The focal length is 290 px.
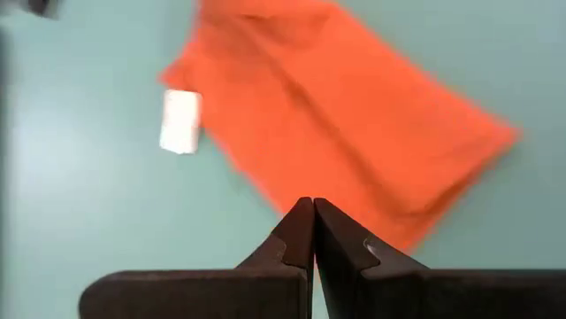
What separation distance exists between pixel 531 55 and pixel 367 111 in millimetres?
98

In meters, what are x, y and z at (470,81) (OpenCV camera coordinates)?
(0.116, -0.051, 0.179)

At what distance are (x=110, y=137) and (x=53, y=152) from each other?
3.98 inches

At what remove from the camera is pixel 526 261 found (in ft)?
0.48

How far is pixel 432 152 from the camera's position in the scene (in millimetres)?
177

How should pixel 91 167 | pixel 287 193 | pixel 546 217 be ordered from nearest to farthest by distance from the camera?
1. pixel 546 217
2. pixel 287 193
3. pixel 91 167

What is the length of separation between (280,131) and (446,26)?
0.445 feet

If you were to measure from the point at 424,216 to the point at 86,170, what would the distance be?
0.34 m

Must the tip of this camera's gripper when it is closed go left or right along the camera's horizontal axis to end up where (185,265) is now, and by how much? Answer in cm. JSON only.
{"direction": "left", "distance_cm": 9.6}

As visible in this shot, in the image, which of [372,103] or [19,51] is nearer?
[372,103]

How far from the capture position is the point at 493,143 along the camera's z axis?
0.538 feet

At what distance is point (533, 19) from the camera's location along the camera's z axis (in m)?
0.17

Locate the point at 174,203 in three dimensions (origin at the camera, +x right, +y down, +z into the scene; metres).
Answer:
(-0.102, 0.038, 0.261)

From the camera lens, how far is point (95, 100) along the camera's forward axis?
0.33 m

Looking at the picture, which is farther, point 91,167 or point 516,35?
point 91,167

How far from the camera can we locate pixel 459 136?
17.2cm

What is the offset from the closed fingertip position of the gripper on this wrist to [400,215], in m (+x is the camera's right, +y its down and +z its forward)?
(0.061, 0.015, 0.069)

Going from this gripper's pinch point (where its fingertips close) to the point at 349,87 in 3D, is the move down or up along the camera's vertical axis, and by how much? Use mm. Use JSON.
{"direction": "up", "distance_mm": 73}

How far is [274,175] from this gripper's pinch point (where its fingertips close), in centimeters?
11.4

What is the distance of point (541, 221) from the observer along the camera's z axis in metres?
0.15

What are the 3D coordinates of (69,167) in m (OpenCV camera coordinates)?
(-0.251, 0.006, 0.328)

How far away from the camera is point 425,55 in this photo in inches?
7.64

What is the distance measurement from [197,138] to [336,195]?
0.14 metres

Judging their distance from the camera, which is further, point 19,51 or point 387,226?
point 19,51

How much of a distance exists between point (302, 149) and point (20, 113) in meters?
0.42

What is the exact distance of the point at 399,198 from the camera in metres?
0.18

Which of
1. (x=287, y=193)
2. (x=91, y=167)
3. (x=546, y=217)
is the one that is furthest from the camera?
(x=91, y=167)
